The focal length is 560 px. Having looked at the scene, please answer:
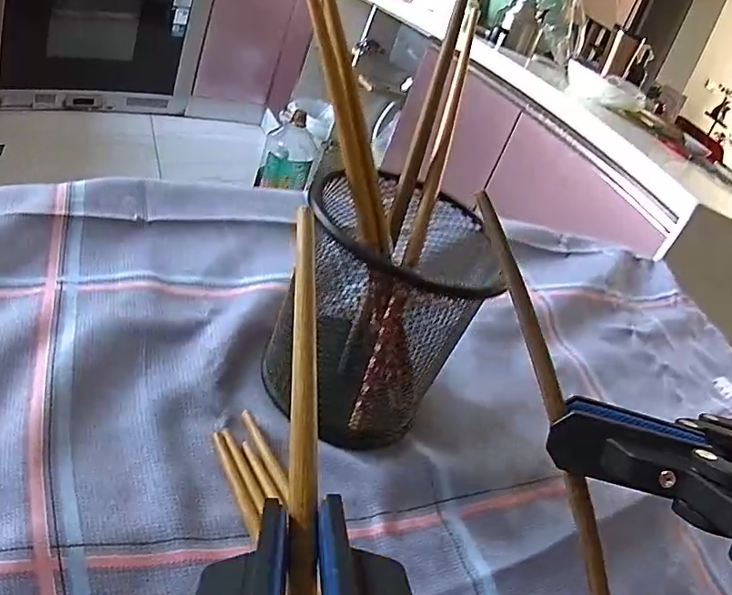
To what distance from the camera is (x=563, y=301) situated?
418 mm

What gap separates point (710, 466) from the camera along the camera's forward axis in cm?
12.8

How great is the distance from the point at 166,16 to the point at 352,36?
30.41 inches

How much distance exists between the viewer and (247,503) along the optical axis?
200 millimetres

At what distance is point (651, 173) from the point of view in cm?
76.3

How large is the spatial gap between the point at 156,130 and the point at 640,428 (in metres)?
2.242

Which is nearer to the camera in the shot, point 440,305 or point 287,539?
point 287,539

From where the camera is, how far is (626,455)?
141mm

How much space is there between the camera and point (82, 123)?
194.7 cm

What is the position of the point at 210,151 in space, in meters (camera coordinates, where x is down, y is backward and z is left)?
(-0.574, -2.054, 0.582)

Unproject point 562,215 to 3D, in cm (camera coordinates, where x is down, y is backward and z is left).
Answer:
(-15.0, -93.8, -34.6)

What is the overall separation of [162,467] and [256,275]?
0.140m

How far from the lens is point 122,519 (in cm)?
17.5

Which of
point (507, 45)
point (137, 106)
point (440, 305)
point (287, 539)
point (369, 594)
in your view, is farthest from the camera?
point (137, 106)

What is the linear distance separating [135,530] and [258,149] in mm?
2161

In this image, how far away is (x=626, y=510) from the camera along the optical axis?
10.80 inches

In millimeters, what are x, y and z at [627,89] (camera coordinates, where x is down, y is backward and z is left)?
(-446, -1029, -555)

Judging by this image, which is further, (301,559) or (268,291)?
(268,291)

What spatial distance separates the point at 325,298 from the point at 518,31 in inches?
53.46

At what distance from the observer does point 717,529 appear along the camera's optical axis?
0.384ft

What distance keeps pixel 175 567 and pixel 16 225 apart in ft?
0.695

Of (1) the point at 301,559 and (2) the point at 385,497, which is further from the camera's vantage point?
(2) the point at 385,497

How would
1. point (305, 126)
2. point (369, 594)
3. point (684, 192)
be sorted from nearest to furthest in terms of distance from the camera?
1. point (369, 594)
2. point (684, 192)
3. point (305, 126)
